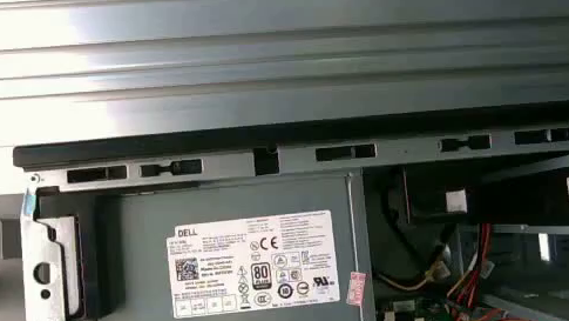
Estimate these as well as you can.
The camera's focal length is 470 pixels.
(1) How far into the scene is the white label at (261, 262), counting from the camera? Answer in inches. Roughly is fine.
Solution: 8 inches or so.
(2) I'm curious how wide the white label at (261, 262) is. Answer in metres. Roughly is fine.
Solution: I'd say 0.04 metres.
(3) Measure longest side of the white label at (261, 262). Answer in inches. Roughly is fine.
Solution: Looks like 3 inches.
